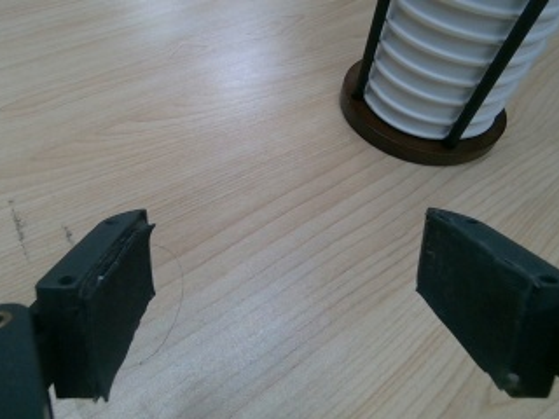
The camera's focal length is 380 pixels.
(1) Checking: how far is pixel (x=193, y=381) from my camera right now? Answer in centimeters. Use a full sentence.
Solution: The depth of pixel (x=193, y=381) is 15.1 centimeters.
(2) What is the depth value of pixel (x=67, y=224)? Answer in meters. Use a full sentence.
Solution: Pixel (x=67, y=224) lies at roughly 0.186 meters from the camera.
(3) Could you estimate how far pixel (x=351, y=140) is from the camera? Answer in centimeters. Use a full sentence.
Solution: The depth of pixel (x=351, y=140) is 24.5 centimeters.
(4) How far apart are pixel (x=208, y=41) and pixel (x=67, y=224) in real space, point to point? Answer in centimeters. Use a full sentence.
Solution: Between pixel (x=208, y=41) and pixel (x=67, y=224), the distance is 18.8 centimeters.
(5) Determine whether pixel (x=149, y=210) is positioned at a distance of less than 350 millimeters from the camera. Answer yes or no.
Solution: Yes.
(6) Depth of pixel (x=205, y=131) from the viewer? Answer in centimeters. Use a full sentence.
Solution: The range from the camera to pixel (x=205, y=131) is 23.6 centimeters.
